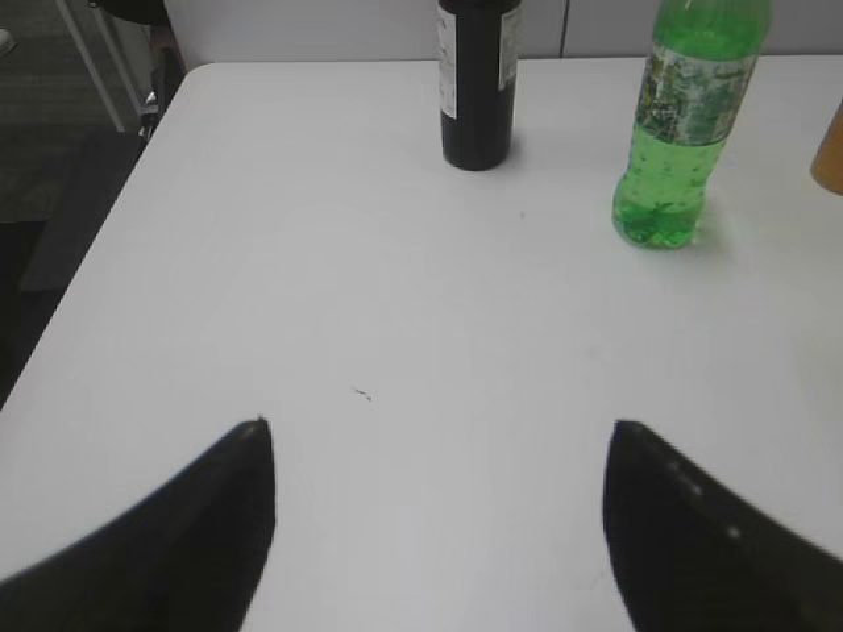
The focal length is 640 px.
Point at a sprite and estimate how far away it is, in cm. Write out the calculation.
Position in the image: (679, 125)
Edge pixels: (637, 100), (730, 131)
Apparent size = sqrt((730 - 637)**2 + (131 - 100)**2) = 98 px
Real size ~ 5.6 cm
Distance = focal length * real size / apparent size = 640 * 5.6 / 98 = 36.6 cm
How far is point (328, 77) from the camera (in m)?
0.618
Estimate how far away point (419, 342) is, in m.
0.404
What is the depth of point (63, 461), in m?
0.348
